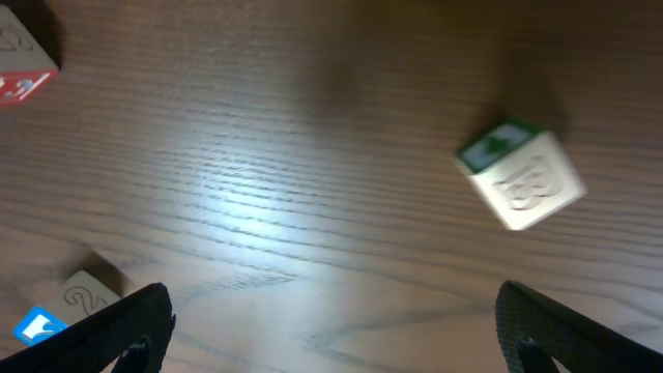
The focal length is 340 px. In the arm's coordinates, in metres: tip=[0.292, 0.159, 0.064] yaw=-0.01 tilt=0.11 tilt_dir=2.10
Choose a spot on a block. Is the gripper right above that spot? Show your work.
Block: pixel (514, 164)
Where the gripper would land: (338, 204)
Error right in the image ≈ 0.066 m
Error up in the image ≈ 0.031 m
Image right, in the arm's axes = (cos(yaw), sin(yaw)) = (cos(-0.01), sin(-0.01)) = (1.000, -0.010)
Image up, in the arm's axes = (-sin(yaw), cos(yaw)) = (0.010, 1.000)
Move = error right × image right + error up × image up = 0.066 × (1.000, -0.010) + 0.031 × (0.010, 1.000) = (0.066, 0.030) m
Target = tip + move = (0.292, 0.159) + (0.066, 0.030) = (0.358, 0.189) m
Distance to move = √(0.066² + 0.030²) = 0.072 m
Lined up (within 0.02 m)? 0.072 ≥ 0.02, so no
